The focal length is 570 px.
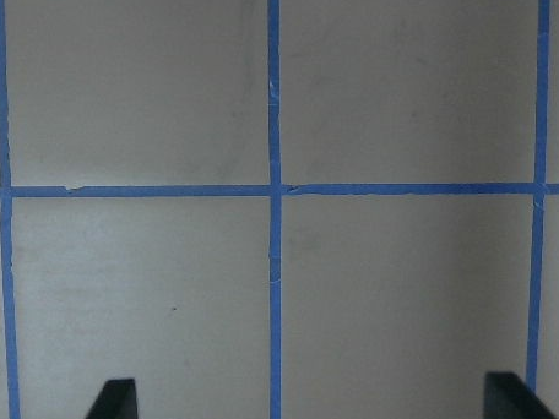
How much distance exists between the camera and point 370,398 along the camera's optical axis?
0.540m

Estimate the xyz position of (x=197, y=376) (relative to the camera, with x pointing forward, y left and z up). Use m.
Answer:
(0.536, 0.076, -0.155)

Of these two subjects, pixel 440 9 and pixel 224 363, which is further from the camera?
pixel 224 363

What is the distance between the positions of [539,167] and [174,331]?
0.362 m

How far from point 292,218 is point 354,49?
16.0cm

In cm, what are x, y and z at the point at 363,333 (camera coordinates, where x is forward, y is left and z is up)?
(53.2, -7.7, -11.4)

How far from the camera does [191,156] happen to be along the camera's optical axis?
509mm

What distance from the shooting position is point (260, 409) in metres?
0.540

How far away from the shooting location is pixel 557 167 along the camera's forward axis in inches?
20.24

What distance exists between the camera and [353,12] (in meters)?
0.494

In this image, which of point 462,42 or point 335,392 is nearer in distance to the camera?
point 462,42

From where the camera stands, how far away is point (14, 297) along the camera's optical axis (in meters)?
0.525

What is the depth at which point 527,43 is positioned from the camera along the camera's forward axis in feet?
1.639

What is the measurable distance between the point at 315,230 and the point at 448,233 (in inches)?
4.70

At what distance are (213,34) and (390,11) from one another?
0.513 ft

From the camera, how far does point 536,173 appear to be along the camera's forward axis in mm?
515

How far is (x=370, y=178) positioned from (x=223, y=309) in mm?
180

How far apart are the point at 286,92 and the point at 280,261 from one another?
0.501ft

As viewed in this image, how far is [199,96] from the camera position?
0.502 meters

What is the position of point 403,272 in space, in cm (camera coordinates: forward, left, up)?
(52.5, -11.3, -5.7)

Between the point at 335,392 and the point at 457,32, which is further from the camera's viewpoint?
the point at 335,392
